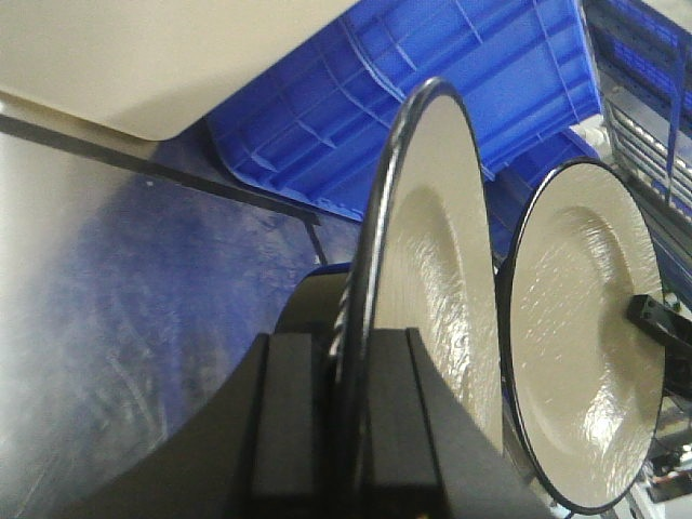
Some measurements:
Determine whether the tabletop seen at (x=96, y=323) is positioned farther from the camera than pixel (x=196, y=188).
no

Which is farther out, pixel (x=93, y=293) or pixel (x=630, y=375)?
pixel (x=630, y=375)

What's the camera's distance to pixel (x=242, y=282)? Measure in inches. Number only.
16.8

